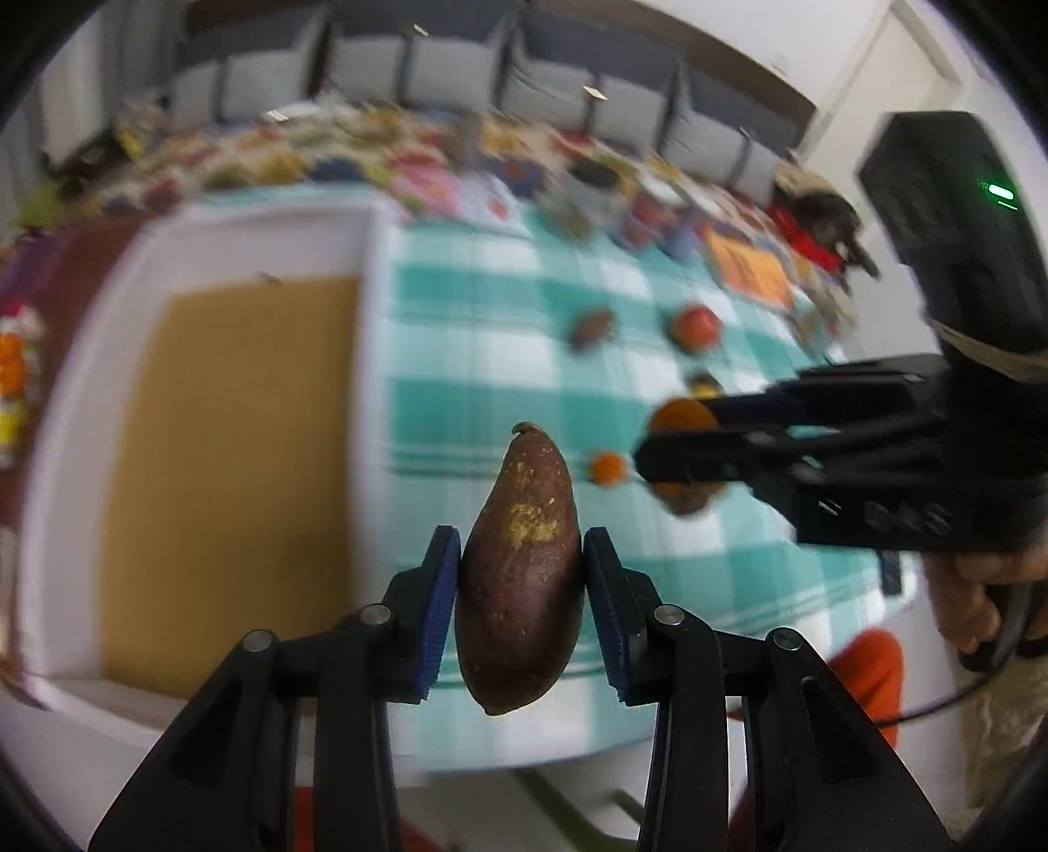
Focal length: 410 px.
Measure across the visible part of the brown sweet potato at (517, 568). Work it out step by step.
Physical span ≈ 3.4 cm
Edges: (461, 564), (582, 574)
Span in pixels = √((582 − 461)² + (574 − 564)²) = 121 px
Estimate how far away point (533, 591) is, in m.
0.098
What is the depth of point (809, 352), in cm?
60.5
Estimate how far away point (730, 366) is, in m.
0.513
